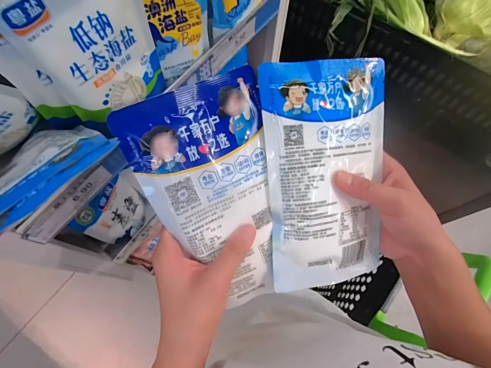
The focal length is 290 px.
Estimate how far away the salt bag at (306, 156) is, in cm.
24.9
